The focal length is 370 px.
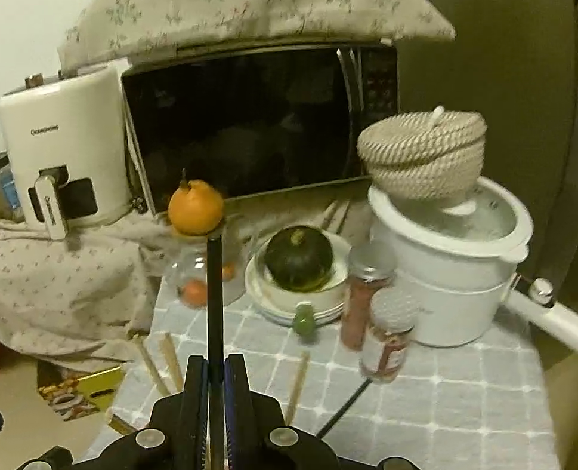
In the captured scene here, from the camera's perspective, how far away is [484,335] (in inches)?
19.06

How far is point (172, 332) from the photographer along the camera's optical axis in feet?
1.681

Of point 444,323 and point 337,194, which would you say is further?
point 337,194

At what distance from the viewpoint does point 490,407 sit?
1.264 feet

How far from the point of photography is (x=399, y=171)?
1.409 feet

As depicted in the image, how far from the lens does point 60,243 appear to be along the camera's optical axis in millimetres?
584

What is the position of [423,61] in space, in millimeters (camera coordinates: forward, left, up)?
(749, -327, 401)

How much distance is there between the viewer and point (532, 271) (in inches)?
18.92

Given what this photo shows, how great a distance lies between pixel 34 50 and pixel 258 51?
0.547 metres

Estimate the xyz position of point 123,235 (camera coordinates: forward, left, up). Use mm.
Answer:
(605, 291, 4)

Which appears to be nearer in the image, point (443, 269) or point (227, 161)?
point (443, 269)

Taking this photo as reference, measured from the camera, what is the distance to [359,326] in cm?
44.7

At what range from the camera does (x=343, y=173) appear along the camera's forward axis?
2.079 ft

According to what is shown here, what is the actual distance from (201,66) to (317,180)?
0.878ft

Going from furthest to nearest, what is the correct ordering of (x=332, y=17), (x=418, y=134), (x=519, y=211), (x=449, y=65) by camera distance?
(x=449, y=65), (x=332, y=17), (x=519, y=211), (x=418, y=134)

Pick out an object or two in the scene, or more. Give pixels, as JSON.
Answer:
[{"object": "black chopstick", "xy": [215, 294]}]

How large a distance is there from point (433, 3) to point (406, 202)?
518 mm

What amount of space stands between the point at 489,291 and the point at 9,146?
77.9cm
